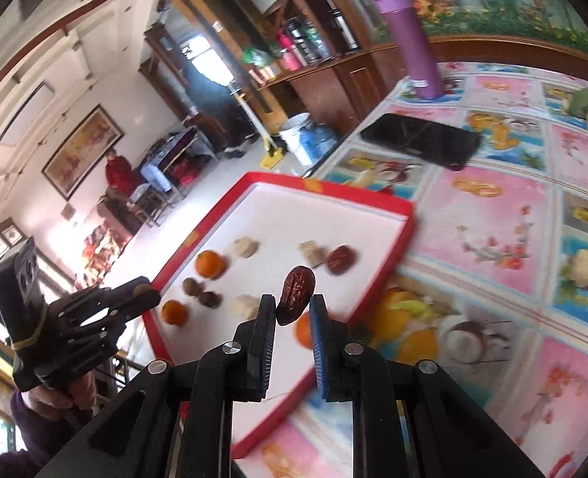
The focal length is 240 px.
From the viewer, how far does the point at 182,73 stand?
269.4 centimetres

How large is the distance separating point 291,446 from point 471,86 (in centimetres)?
57.5

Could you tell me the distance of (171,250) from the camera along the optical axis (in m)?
2.405

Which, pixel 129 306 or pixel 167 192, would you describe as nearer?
pixel 129 306

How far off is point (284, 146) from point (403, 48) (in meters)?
2.119

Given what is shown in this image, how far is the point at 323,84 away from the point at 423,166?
1.368 meters

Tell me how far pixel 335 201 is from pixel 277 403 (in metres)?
0.208

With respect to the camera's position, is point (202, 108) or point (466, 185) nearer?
point (466, 185)

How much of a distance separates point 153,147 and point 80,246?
94.17 inches

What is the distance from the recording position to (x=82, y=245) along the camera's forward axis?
3270mm

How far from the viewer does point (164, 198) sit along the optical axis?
11.051 feet

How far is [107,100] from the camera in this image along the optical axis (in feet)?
10.246

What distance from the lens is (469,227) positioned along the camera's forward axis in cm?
17.5

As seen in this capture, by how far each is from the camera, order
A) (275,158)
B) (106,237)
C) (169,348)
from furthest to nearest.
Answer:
1. (106,237)
2. (275,158)
3. (169,348)

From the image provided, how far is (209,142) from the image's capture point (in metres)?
3.659

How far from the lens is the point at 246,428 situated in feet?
0.502

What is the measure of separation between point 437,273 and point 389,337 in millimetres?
64

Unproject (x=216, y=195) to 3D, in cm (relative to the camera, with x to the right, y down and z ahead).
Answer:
(-88.9, -50.0, 267.0)

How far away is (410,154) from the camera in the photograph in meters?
0.272

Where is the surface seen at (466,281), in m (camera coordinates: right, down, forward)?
(0.132, 0.032, 0.150)

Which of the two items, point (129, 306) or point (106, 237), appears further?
point (106, 237)

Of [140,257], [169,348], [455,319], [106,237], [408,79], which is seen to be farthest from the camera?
[106,237]

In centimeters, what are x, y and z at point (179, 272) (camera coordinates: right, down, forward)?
(-16.9, 4.9, 33.0)
